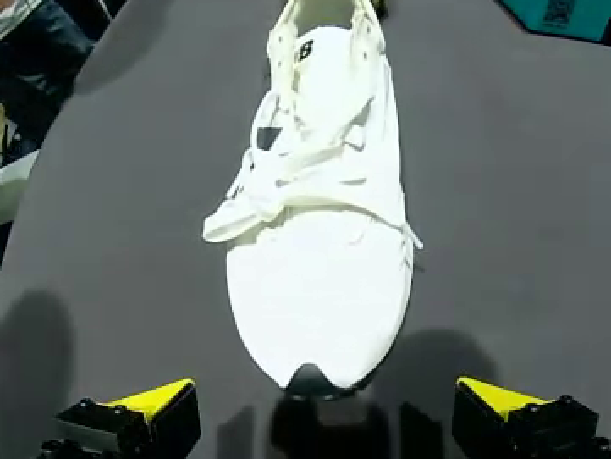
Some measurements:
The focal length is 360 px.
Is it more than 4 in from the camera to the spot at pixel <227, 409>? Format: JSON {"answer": true}
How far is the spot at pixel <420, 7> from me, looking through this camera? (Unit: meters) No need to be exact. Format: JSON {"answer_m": 0.37}
